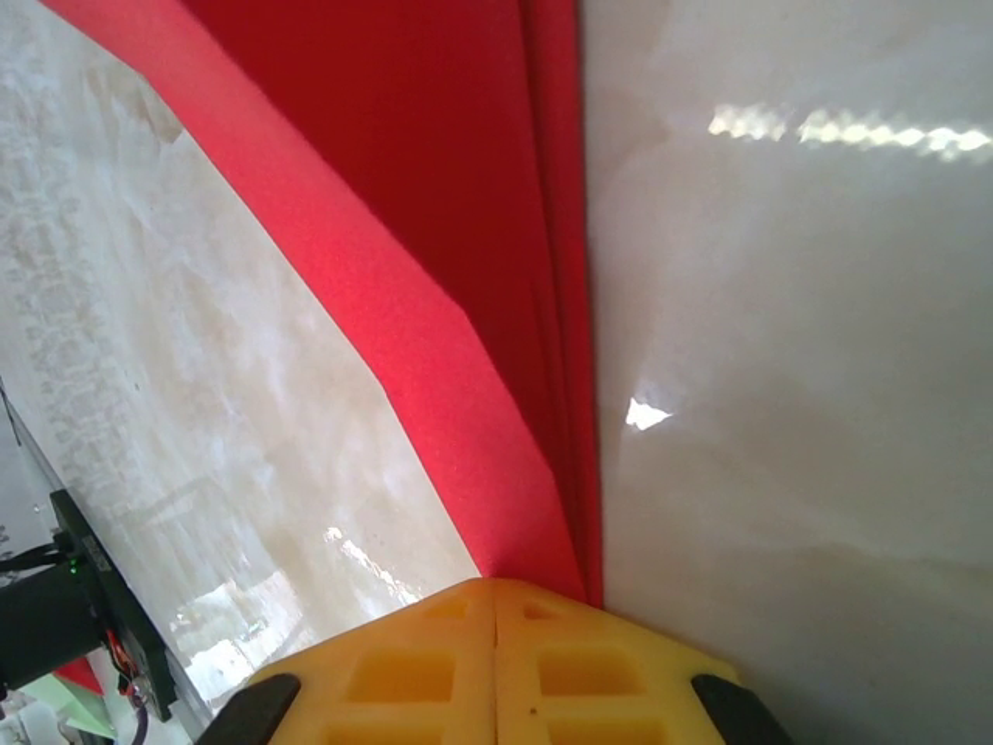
Give me the in-plane correction for aiming the gripper at the paper plane at (450, 233). -> 0.6 centimeters left and 5.7 centimeters up to line up with the paper plane at (450, 233).
